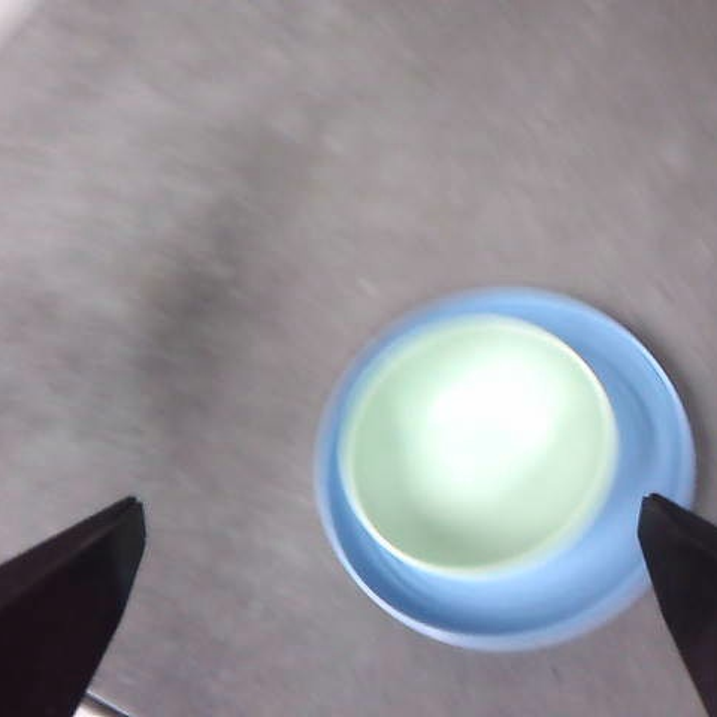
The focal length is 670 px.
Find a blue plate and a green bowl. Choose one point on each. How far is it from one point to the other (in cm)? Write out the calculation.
Blue plate: pixel (641, 392), depth ≈ 36.9 cm
Green bowl: pixel (481, 444), depth ≈ 39.8 cm
Gap across the image ≈ 9.0 cm
Depth gap = 39.8 − 36.9 = 2.9 cm
Distance = √(gap across the image² + depth gap²) = √(9.0² + 2.9²) = 9.5 cm
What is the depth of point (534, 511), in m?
0.36
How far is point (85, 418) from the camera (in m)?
0.49
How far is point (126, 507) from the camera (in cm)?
11.9
